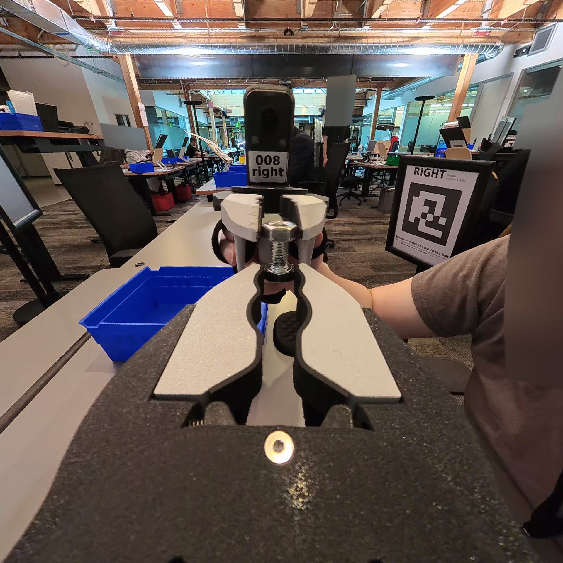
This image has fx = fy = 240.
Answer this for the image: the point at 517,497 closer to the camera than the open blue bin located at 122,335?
Yes.

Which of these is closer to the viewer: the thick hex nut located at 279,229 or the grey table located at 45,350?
The thick hex nut.

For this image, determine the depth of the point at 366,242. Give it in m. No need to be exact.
About 2.93 metres.

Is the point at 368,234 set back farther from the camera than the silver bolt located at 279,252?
Yes.

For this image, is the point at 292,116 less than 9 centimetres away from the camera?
No.

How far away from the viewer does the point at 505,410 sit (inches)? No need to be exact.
About 11 inches.

